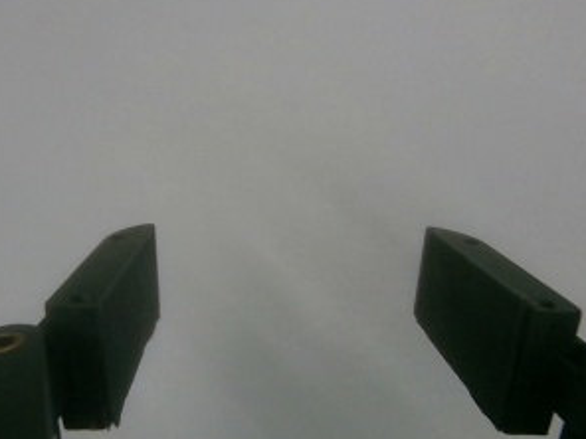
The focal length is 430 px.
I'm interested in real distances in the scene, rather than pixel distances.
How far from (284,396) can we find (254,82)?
6.41 inches

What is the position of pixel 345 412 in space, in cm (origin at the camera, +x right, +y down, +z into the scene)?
(1.8, 6.9, 15.5)

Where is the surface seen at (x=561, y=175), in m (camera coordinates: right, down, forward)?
(0.129, -0.022, 0.223)

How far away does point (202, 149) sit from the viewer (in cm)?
21.0

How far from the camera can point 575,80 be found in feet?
0.851

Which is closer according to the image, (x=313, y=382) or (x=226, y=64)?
(x=313, y=382)

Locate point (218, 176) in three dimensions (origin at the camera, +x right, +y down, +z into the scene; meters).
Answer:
(-0.036, -0.020, 0.202)

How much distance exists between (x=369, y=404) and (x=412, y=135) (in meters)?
0.134

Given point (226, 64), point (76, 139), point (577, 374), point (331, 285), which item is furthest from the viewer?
point (226, 64)

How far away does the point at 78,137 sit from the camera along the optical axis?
8.16 inches

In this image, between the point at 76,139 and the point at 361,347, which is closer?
the point at 361,347

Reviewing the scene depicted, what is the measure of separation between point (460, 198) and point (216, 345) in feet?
0.427

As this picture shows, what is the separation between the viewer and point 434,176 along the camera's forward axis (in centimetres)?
21.4

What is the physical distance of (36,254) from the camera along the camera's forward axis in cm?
17.3

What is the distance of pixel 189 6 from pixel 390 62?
5.10 inches

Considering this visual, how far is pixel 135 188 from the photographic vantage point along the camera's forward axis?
0.638 ft

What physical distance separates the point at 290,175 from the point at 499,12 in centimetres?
19.1

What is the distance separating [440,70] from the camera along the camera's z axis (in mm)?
255

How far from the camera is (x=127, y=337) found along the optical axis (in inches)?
3.05

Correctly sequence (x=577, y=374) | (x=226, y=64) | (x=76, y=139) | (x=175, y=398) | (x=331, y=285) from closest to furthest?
(x=577, y=374), (x=175, y=398), (x=331, y=285), (x=76, y=139), (x=226, y=64)

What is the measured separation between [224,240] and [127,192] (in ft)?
0.171

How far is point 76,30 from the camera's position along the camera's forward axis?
0.247 meters
